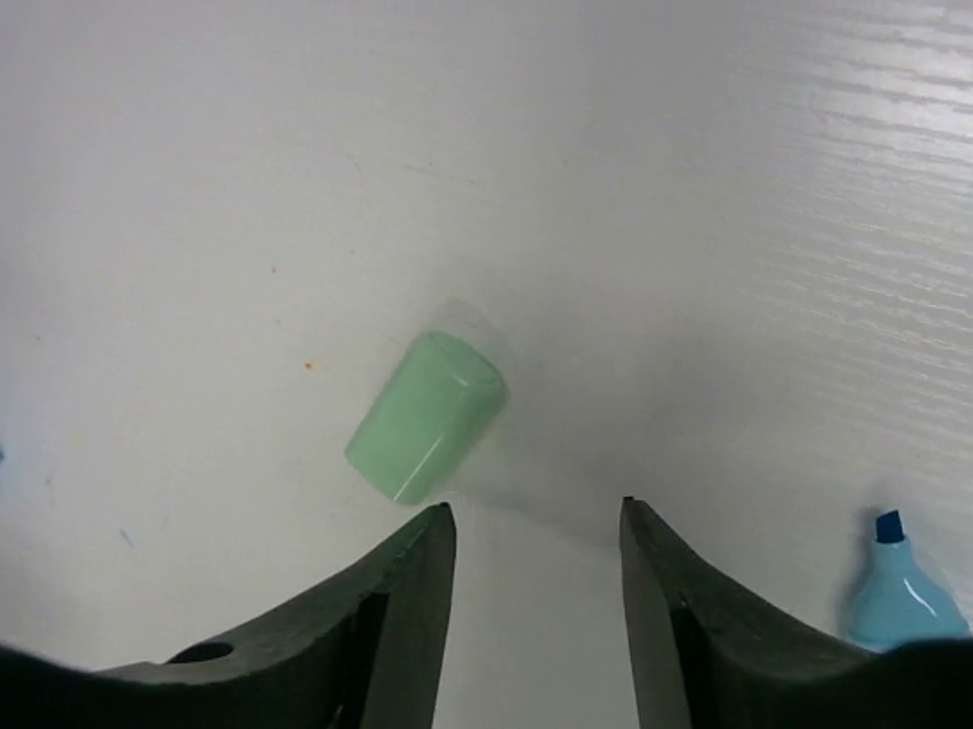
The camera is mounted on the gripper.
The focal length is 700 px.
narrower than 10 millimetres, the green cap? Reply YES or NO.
NO.
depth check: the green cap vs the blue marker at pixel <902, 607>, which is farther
The green cap.
